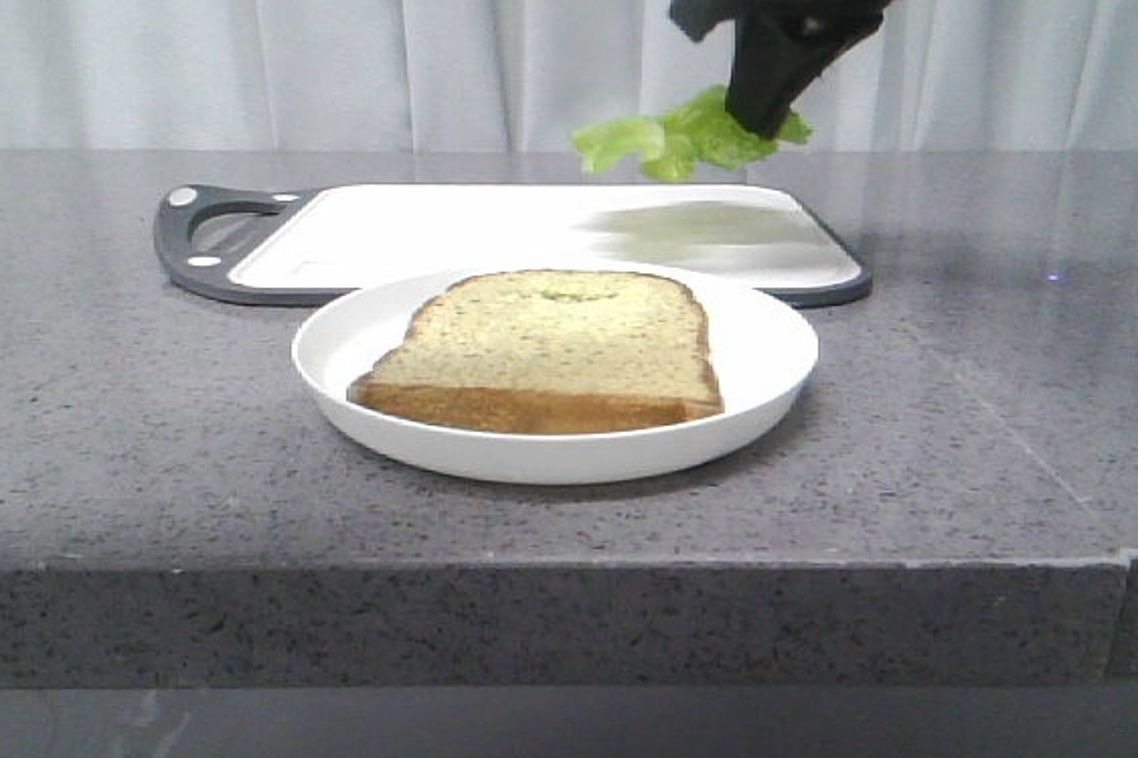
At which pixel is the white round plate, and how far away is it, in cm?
(764, 357), 37.7 cm
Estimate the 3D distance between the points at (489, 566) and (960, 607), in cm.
12.5
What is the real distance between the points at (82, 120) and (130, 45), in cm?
7.8
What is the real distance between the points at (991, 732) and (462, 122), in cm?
66.7
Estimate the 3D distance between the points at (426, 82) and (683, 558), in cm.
65.6
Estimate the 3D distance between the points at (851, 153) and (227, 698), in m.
0.728
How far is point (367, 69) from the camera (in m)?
0.818
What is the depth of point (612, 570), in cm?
25.9
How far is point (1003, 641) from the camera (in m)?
0.267
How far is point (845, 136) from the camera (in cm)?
85.2
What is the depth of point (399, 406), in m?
0.307
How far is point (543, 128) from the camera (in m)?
0.836
